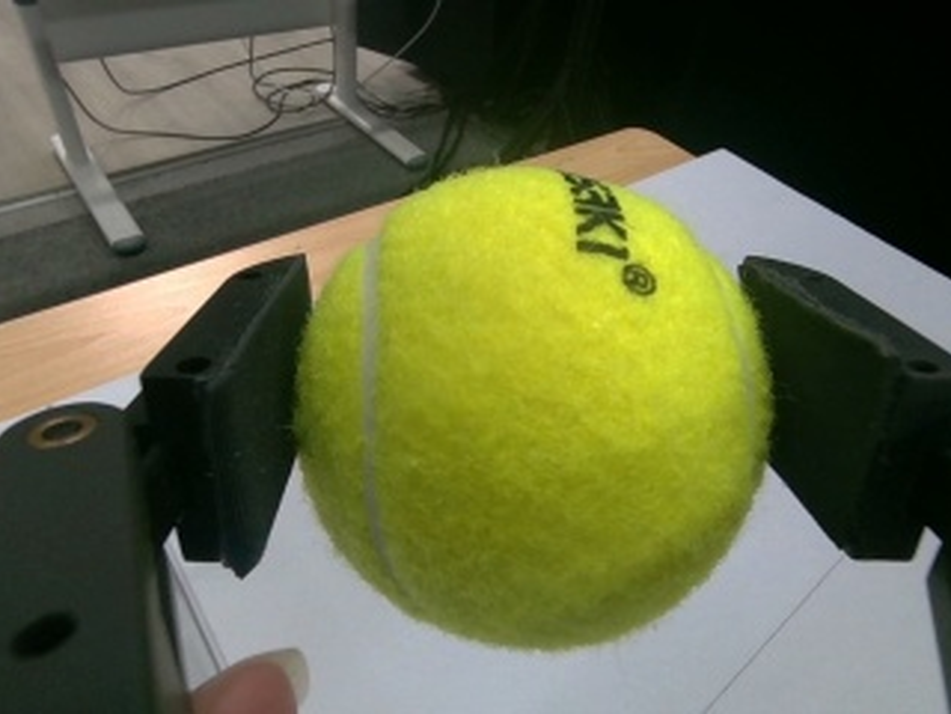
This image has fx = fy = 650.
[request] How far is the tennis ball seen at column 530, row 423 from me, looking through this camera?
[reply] 7.5 centimetres or so.
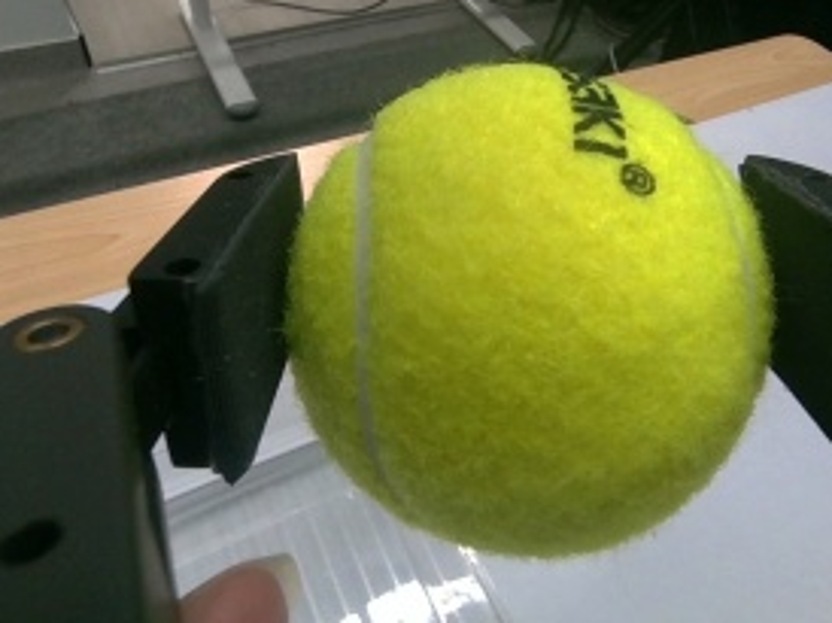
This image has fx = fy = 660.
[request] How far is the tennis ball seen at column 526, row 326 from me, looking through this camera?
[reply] 7.5 centimetres or so.
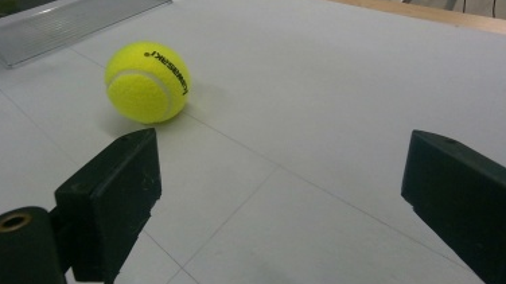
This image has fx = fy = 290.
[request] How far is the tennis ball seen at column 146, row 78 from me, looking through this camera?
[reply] 21.4 centimetres or so.
